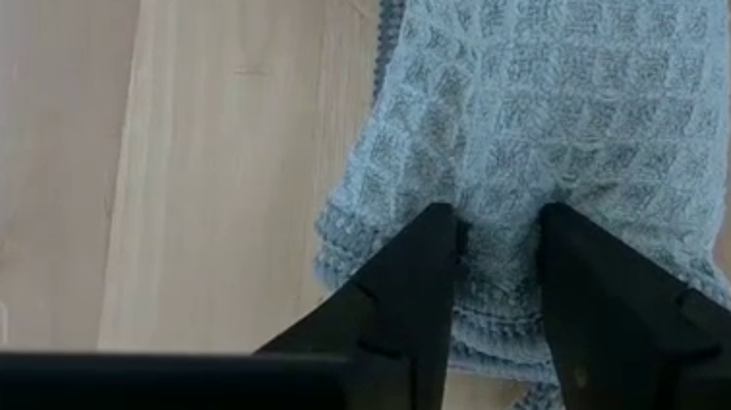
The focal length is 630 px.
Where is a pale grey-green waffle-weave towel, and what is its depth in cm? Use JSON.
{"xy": [554, 72], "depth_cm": 9.5}
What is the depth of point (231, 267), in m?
0.135
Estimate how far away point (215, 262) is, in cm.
13.5
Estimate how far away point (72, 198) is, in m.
0.142
